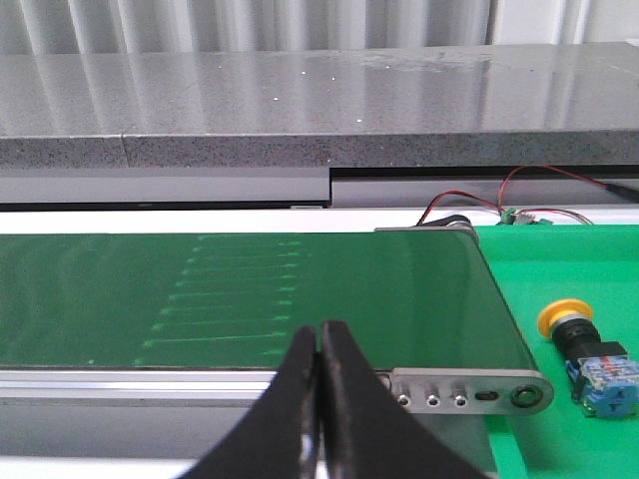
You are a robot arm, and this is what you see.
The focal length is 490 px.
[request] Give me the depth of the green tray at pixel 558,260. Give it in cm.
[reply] approximately 45.4 centimetres
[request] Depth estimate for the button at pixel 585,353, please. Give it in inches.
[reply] approximately 12.4 inches
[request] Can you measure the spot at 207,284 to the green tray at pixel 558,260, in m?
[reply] approximately 0.320 metres
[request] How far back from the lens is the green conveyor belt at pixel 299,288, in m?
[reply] approximately 0.322 metres
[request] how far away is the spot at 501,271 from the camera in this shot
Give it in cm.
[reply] approximately 44.4 centimetres
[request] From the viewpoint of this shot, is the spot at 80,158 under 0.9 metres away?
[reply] yes
